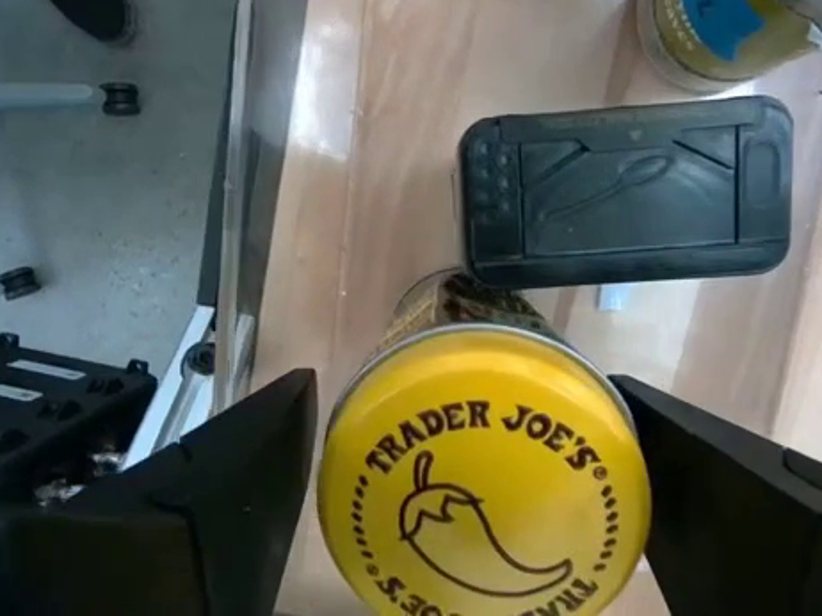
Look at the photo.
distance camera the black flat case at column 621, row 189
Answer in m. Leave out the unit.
0.100
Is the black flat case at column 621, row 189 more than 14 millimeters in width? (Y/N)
Y
